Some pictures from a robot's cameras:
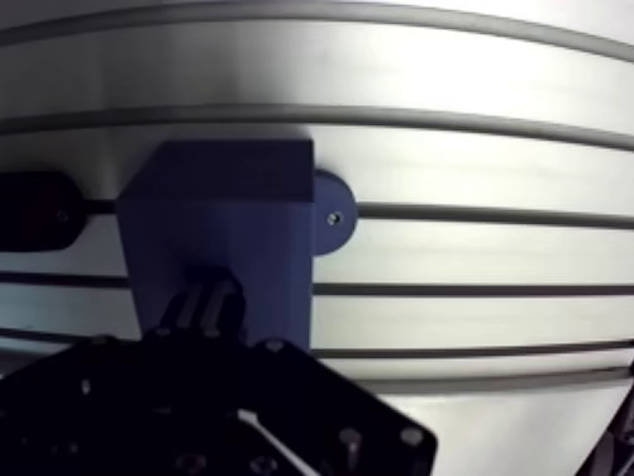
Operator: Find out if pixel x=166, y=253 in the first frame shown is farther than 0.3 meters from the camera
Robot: No.
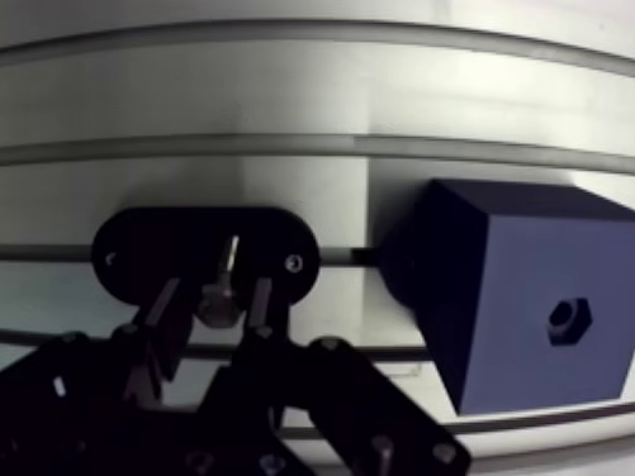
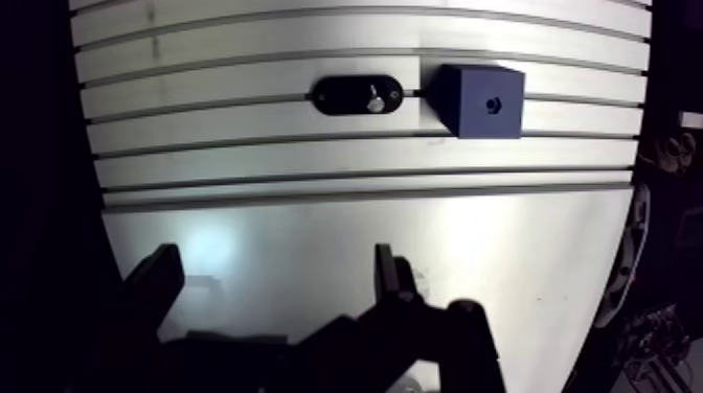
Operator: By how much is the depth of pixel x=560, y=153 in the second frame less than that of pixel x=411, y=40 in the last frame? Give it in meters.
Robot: 0.218 meters.
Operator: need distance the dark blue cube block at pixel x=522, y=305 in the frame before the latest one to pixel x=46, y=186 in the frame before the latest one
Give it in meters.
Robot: 0.211 meters.
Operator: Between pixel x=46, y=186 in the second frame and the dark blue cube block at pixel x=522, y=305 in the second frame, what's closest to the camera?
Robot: The dark blue cube block at pixel x=522, y=305 in the second frame.
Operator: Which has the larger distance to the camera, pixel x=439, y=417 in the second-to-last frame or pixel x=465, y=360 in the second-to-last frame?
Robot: Pixel x=439, y=417 in the second-to-last frame.
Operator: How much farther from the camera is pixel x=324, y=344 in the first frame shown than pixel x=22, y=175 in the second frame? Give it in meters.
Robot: 0.091 meters.
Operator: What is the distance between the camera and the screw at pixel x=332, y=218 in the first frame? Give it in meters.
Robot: 0.244 meters.
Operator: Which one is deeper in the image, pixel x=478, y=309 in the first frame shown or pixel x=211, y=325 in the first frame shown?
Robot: Pixel x=478, y=309 in the first frame shown.
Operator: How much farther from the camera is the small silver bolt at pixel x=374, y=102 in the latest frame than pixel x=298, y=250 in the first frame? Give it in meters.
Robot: 0.237 meters.
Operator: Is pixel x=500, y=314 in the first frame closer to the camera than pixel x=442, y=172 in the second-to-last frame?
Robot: No.
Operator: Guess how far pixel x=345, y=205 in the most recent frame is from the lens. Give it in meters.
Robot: 0.502 meters.
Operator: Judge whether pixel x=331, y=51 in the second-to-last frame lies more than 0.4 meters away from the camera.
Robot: No.
